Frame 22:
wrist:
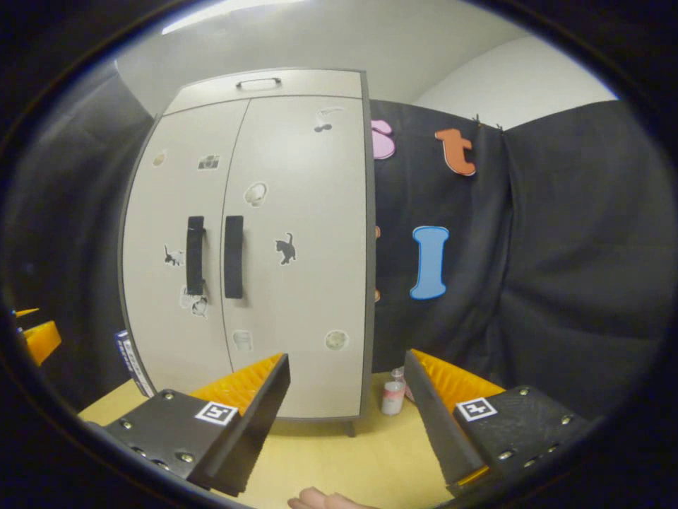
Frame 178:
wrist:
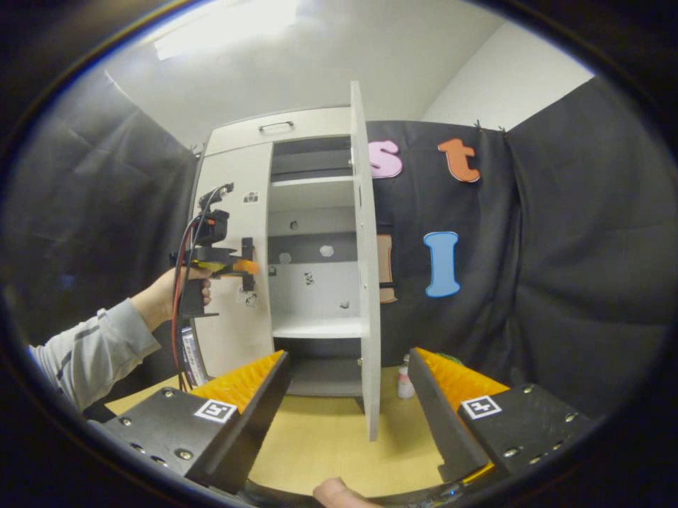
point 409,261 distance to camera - 35.8 inches
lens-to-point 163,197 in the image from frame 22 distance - 14.0 inches
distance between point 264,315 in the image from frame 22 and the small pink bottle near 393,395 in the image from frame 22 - 18.3 inches
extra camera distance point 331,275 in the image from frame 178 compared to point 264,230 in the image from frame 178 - 11.6 inches
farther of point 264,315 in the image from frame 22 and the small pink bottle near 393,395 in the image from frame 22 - the small pink bottle near 393,395 in the image from frame 22
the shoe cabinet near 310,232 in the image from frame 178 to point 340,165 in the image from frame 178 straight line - 12.4 inches
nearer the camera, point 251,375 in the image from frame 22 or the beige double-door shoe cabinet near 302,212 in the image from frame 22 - point 251,375 in the image from frame 22
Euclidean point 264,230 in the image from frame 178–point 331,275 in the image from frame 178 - 14.7 inches
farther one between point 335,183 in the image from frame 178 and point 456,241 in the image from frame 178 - point 456,241 in the image from frame 178
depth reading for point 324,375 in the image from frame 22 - 15.3 inches
